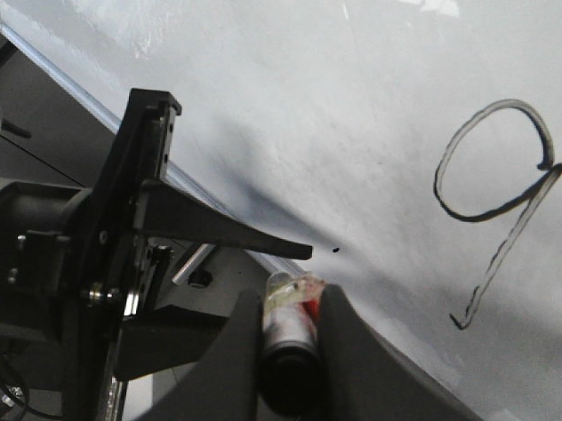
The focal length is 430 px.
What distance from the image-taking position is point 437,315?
0.702ft

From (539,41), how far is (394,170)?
0.08 meters

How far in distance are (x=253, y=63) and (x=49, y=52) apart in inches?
15.71

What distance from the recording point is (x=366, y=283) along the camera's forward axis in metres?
0.24

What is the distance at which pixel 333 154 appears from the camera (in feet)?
0.75

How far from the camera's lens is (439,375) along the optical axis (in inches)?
8.80

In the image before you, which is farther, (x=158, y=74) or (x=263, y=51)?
(x=158, y=74)

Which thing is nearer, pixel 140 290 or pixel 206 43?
pixel 140 290

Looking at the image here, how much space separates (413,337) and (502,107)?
0.13 meters

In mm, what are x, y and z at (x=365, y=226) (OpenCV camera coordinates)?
(44, 8, 229)

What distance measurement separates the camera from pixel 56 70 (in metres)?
0.53

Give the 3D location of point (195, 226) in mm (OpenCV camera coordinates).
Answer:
(-36, 7, 183)

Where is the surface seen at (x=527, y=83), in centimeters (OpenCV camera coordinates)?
(8.6, -4.4, 15.1)

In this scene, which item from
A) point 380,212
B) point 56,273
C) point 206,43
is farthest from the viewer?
point 206,43

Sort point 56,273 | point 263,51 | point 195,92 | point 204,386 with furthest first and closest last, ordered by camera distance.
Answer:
point 195,92, point 263,51, point 56,273, point 204,386

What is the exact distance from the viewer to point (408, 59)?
0.18m

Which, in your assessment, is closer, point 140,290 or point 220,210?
point 140,290

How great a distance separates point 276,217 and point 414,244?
0.10 meters

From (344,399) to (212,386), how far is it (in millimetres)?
21

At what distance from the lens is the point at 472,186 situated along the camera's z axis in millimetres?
179

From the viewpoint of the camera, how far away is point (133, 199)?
0.19m

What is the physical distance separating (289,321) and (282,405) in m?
0.02

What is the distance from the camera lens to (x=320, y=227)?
256mm
